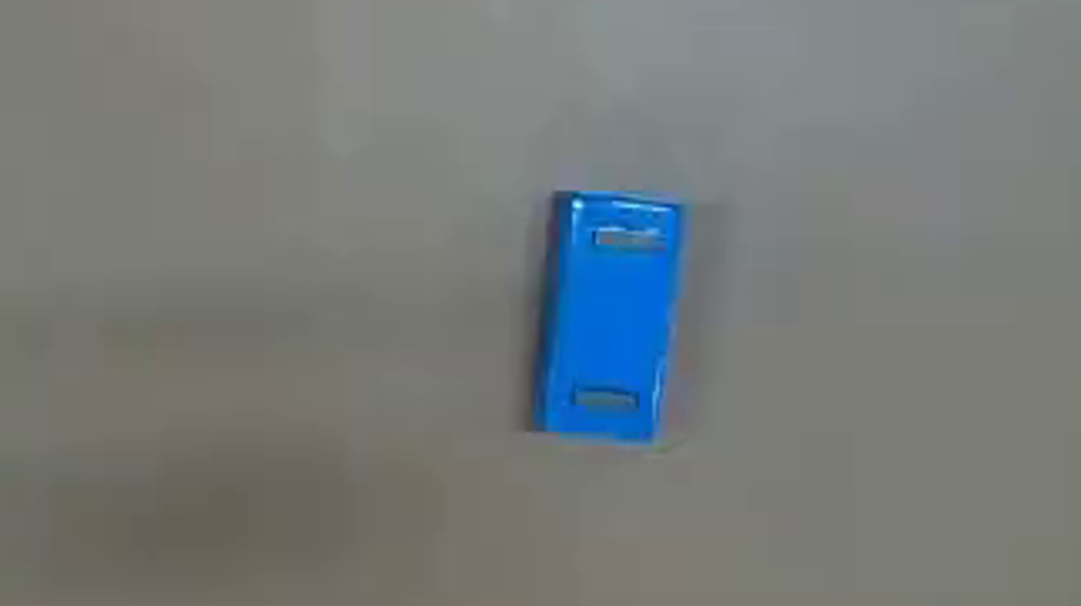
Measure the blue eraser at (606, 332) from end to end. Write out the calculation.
Physical span ≈ 10.8 cm
Endpoints: (596, 434), (621, 194)
Span in the image = √((621 - 596)² + (434 - 194)²) = 241 px
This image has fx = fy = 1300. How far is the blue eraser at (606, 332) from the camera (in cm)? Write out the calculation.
Distance = focal length × physical span / span in the image = 1300 × 10.8 / 241 = 58.3 cm
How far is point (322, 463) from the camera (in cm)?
61.6
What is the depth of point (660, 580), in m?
0.621
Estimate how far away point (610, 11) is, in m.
0.593
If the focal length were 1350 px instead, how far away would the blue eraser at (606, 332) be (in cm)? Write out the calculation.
Distance = focal length × physical span / span in the image = 1350 × 10.8 / 241 = 60.5 cm
